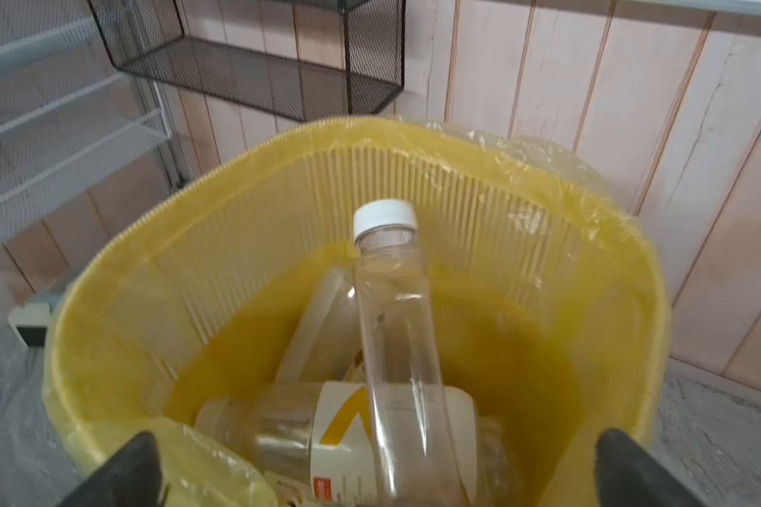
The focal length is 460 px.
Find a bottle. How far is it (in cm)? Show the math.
Location: (401, 423)
Edges: (365, 373), (438, 360)
Apparent size = sqrt((438 - 365)**2 + (373 - 360)**2) = 74 px
Physical size ~ 3.8 cm
Distance from the camera = focal length * physical size / apparent size = 460 * 3.8 / 74 = 23.6 cm
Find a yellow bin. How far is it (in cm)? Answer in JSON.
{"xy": [183, 310], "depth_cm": 28.1}
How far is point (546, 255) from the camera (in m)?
0.28
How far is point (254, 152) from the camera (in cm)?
30.3
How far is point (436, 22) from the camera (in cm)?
48.2
